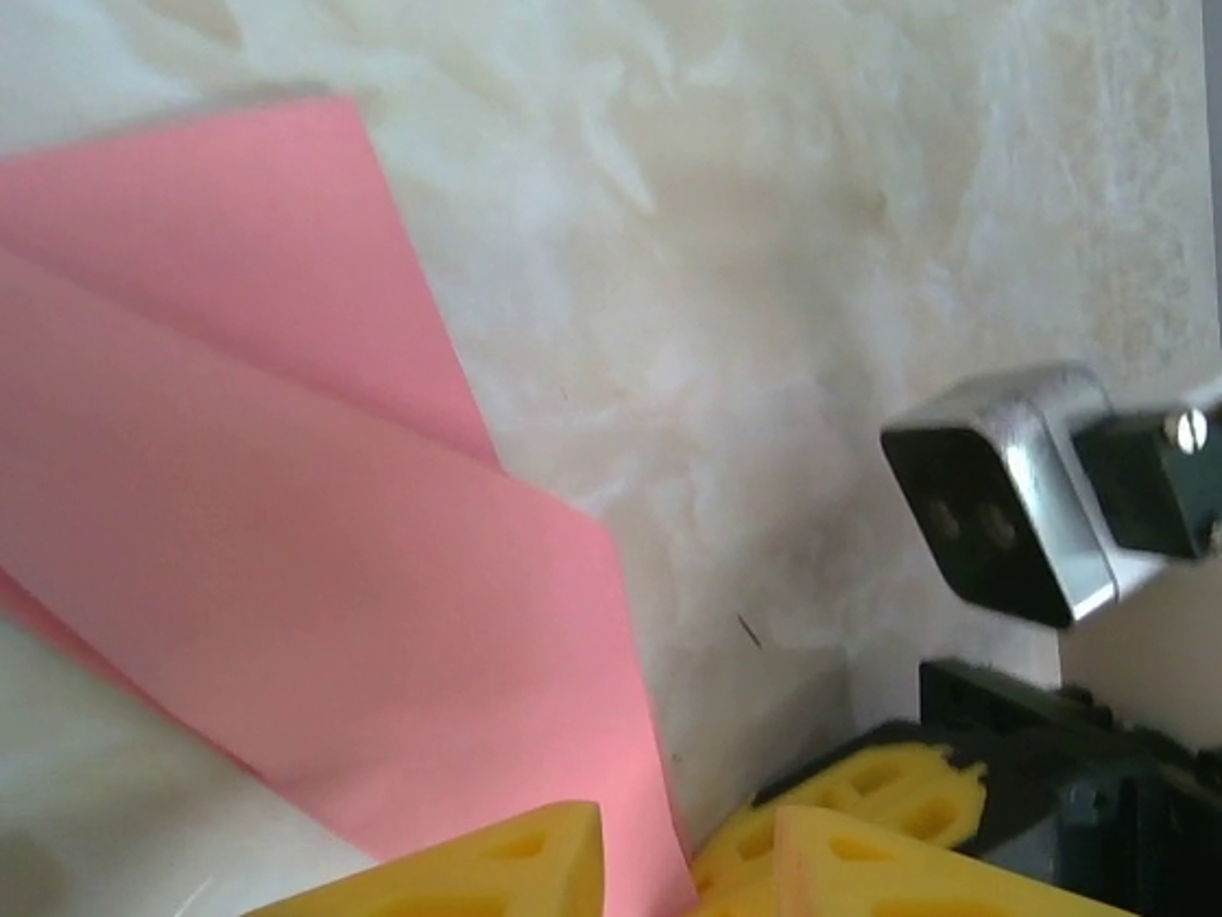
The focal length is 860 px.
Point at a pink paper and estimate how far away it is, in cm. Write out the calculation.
Position in the image: (389, 623)
Edge pixels: (243, 758), (441, 441)
Size in pixels = √((441 - 243)² + (758 - 441)²) = 374 px
Real size ≈ 4.8 cm
Distance = focal length × real size / size in pixels = 860 × 4.8 / 374 = 11.0 cm
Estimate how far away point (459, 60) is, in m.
0.124
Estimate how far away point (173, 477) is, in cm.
9.6
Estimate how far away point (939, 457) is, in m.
0.138
